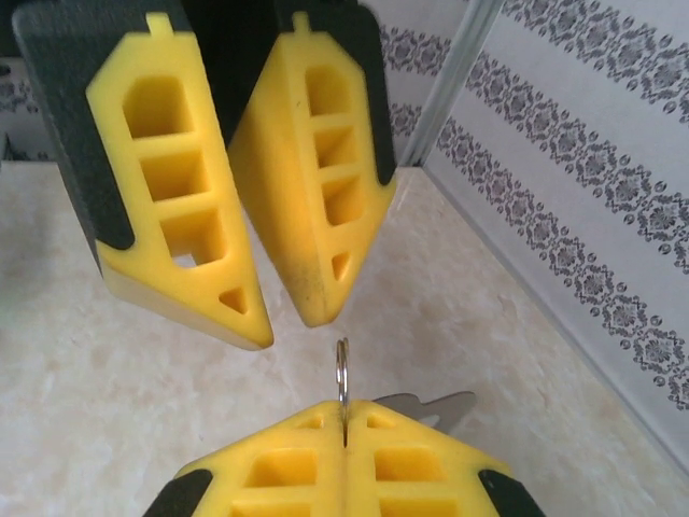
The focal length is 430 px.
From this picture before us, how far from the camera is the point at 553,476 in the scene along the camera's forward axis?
46.6 centimetres

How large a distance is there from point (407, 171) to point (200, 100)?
82.0 cm

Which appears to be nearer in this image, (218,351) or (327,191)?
(327,191)

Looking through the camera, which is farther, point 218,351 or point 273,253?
point 218,351

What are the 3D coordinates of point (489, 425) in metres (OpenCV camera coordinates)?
(0.168, 0.189, 0.489)

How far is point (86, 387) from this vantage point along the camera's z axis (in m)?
0.389

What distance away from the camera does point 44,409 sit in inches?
14.37

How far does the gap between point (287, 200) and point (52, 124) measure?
4.8 cm

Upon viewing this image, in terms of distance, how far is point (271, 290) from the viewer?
53.9cm

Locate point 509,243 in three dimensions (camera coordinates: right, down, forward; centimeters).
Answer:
(29.7, -3.4, 76.2)

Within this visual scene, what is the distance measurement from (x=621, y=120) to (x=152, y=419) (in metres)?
0.687

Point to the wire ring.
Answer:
[341,372]

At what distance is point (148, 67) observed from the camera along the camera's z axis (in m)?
0.071

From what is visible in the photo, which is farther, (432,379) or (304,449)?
(432,379)

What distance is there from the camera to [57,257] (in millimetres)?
477

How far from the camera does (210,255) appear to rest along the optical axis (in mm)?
92

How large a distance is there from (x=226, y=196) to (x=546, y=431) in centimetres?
54.6

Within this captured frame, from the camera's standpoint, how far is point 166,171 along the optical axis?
7.9 centimetres
